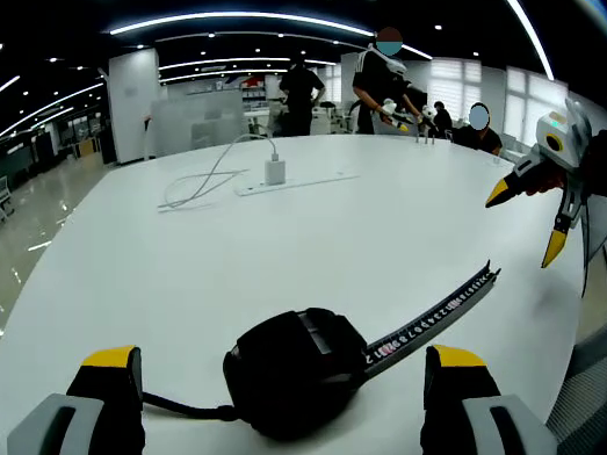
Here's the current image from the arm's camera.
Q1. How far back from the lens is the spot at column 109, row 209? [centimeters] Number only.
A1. 44.2

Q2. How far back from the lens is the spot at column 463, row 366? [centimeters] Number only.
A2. 7.9

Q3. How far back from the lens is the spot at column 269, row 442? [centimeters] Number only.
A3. 11.6

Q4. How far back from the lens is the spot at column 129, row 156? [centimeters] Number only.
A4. 361.6

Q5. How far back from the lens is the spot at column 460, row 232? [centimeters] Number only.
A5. 36.4

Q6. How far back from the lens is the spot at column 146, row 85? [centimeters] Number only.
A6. 332.6

